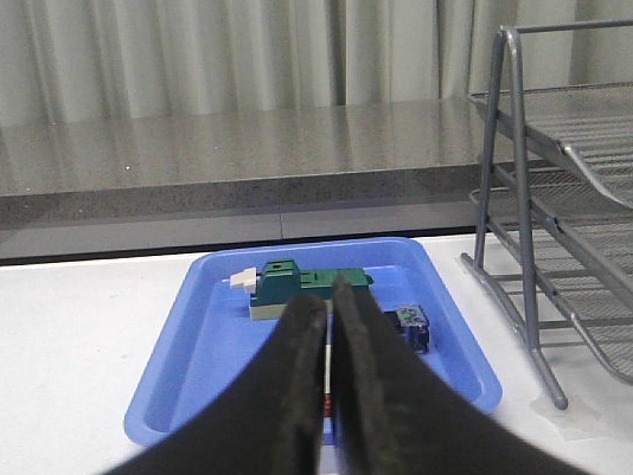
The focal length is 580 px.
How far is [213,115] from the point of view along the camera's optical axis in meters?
1.303

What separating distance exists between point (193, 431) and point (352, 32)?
127.6 cm

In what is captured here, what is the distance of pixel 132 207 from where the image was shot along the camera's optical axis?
29.91 inches

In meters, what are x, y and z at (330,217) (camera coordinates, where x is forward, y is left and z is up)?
(0.770, -0.018, 0.027)

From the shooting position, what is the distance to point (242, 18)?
1265 millimetres

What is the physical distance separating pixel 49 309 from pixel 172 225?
0.596 ft

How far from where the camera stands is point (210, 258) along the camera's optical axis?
2.216 ft

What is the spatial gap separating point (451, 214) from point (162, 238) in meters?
0.384

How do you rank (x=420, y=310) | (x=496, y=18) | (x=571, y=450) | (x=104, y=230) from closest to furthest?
(x=571, y=450) < (x=420, y=310) < (x=104, y=230) < (x=496, y=18)

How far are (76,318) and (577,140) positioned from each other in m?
0.544

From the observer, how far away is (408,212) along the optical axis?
2.516ft

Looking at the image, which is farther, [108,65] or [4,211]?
[108,65]

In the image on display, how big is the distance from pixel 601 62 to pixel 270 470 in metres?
1.440

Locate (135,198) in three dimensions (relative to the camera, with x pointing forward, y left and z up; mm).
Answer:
(754, 233, 51)

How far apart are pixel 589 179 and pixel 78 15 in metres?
1.232

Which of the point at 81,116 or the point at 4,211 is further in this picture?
the point at 81,116

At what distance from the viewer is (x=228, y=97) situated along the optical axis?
1.344 metres

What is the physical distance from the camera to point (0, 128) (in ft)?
4.368

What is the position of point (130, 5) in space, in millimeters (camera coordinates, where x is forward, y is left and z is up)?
(1256, 406, 508)

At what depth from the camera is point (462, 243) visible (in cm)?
73.7

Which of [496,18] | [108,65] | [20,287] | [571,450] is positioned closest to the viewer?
[571,450]

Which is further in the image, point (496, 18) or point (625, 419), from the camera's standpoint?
point (496, 18)

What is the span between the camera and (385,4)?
123.1cm
